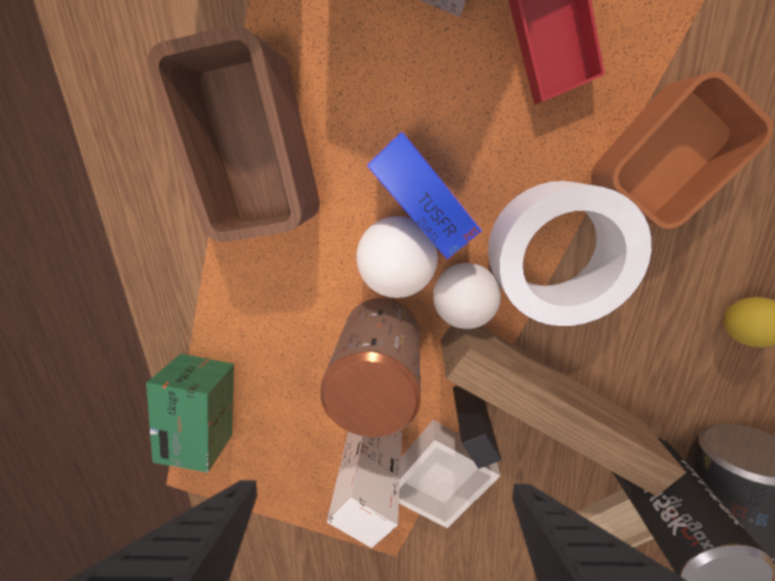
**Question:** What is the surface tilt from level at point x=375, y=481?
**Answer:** roughly 90°

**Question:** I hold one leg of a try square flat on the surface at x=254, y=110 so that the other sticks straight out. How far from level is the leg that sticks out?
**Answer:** roughly 90°

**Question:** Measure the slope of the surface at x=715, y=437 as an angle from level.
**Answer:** roughly 90°

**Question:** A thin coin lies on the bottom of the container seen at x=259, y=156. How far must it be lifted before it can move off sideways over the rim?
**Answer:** roughly 4.9 centimetres

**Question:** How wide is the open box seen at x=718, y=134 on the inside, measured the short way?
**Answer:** roughly 6.4 centimetres

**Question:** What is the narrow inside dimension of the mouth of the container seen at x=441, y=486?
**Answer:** roughly 6.9 centimetres

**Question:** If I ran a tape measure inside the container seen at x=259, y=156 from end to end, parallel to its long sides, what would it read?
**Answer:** roughly 11.8 centimetres

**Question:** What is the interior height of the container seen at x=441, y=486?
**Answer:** roughly 2.4 centimetres

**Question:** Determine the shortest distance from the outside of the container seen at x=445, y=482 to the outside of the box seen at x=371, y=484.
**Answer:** roughly 1.9 centimetres

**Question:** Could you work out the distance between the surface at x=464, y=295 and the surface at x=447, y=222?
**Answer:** roughly 6.5 centimetres

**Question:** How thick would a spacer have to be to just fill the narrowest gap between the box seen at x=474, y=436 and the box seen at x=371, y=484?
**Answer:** roughly 7.7 centimetres

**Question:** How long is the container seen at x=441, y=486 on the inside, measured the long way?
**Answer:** roughly 8.3 centimetres

